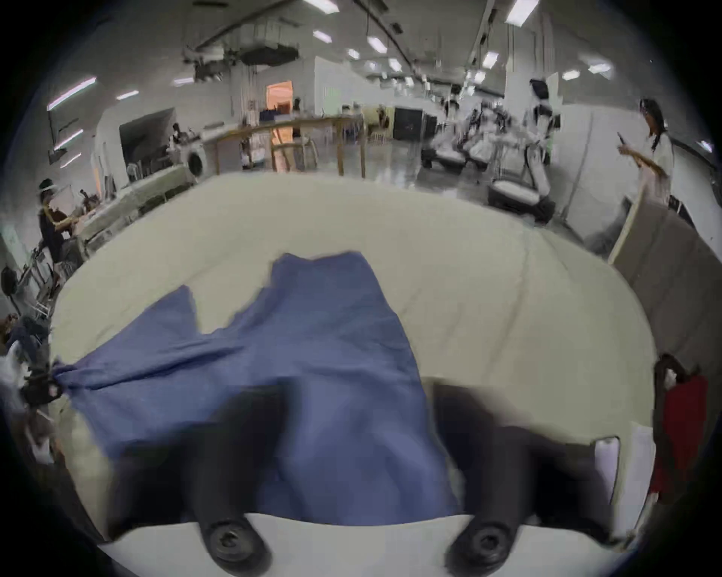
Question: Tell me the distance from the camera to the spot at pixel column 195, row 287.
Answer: 277 millimeters.

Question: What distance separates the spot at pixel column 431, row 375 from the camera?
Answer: 197 millimeters.

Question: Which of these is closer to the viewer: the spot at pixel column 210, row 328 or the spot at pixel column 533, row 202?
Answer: The spot at pixel column 210, row 328.

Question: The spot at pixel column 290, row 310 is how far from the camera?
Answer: 250 millimeters.

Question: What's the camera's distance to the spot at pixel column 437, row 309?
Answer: 262 millimeters.

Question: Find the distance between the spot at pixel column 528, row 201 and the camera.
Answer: 1434 millimeters.

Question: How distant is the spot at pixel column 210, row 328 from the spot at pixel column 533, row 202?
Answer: 2265 millimeters.

